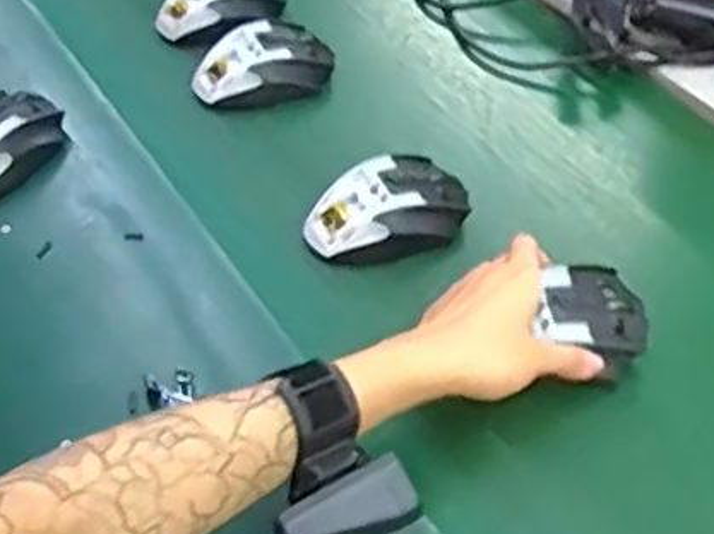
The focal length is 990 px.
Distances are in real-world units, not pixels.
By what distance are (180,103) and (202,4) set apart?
99 mm

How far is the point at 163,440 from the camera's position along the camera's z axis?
0.44m

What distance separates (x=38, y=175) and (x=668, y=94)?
0.50 meters

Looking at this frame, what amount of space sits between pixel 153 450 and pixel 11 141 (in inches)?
13.82

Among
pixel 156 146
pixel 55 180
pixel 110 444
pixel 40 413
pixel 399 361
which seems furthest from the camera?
pixel 156 146

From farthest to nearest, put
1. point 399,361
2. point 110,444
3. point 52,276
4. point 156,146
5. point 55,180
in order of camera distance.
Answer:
1. point 156,146
2. point 55,180
3. point 52,276
4. point 399,361
5. point 110,444

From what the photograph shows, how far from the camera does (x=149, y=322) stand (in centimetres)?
63.7

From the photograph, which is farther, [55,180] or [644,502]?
[644,502]

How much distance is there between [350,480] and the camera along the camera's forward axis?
19.16 inches

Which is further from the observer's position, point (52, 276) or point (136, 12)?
point (136, 12)

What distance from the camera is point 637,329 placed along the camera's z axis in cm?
61.6

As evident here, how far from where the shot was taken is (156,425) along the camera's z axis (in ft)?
1.47

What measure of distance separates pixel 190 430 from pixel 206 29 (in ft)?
1.56

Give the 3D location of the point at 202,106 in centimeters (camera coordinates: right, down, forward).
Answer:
(-12.6, -13.1, 80.3)

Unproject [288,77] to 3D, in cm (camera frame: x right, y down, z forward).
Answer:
(-5.5, -15.2, 79.2)

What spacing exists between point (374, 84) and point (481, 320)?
326 mm

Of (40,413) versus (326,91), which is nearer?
(40,413)

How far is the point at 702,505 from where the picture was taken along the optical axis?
35.09 inches

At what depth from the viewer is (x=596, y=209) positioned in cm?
73.3

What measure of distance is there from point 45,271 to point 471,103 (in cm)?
36.0

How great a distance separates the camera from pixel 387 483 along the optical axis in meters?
0.49

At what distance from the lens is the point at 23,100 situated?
74.1 centimetres

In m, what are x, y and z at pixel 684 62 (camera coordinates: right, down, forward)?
(0.275, -0.173, 0.853)
